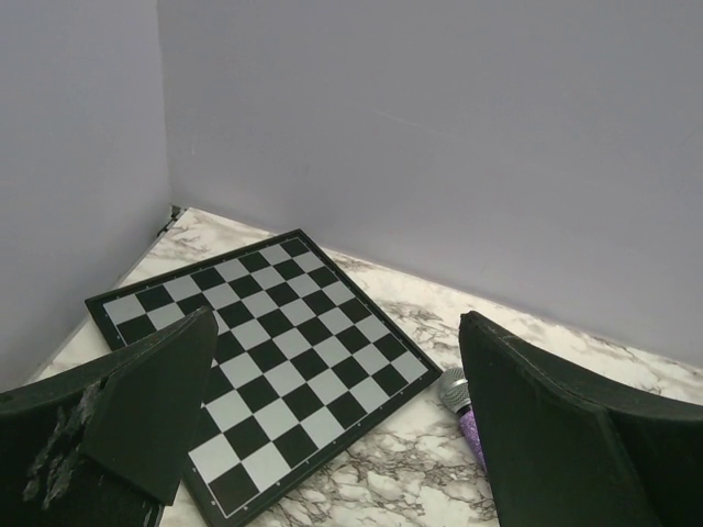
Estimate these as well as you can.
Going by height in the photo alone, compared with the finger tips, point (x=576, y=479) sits lower.
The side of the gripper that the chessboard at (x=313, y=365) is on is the left.
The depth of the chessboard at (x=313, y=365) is 51.4 cm.
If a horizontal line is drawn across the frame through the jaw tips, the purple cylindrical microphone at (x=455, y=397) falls below it.
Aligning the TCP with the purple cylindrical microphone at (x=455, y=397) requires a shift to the right.
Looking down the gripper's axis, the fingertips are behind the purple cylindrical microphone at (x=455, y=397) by 12.9 cm.
